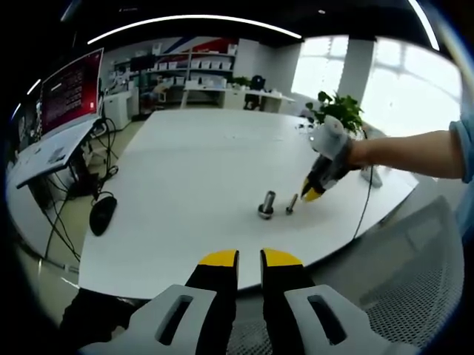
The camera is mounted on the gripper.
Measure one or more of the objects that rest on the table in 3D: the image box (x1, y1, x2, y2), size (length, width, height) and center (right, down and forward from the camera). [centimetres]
1. large metal bolt: [258, 191, 276, 220], [3.6, 2.1, 6.7], [6.5, 6.6, 33.6] cm

